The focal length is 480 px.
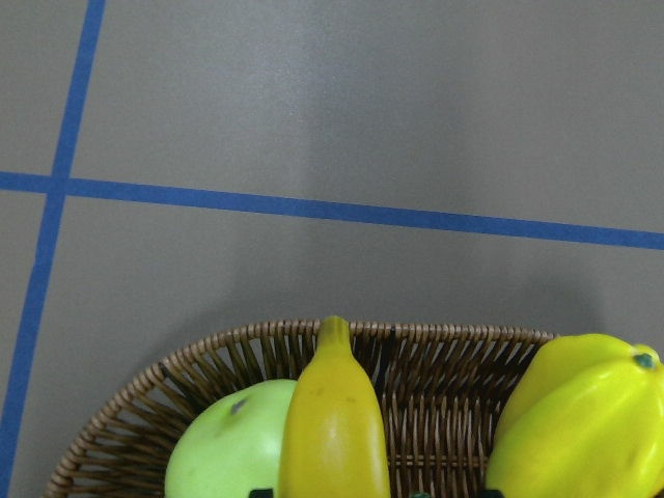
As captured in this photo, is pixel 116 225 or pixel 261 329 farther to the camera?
pixel 116 225

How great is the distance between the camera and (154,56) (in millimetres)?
278

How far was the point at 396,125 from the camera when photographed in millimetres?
281

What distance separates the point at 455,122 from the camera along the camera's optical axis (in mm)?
284

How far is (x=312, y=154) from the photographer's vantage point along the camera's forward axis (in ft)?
0.90

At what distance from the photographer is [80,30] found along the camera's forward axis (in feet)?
0.91

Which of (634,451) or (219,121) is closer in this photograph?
(634,451)

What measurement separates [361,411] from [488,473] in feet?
0.25

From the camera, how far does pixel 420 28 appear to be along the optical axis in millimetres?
293

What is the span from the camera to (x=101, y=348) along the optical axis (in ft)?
0.81

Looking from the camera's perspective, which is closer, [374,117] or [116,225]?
[116,225]

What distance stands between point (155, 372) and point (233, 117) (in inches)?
5.79

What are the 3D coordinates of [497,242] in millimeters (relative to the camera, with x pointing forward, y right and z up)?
(272, 94, 3)

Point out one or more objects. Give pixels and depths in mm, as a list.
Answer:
- yellow ribbed fruit (580, 414): 176 mm
- green apple (229, 447): 184 mm

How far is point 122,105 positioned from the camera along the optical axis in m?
0.27

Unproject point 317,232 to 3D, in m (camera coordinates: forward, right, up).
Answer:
(0.266, -0.008, 0.008)

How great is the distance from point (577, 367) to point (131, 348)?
21.0 cm

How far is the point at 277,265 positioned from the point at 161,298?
0.06 m
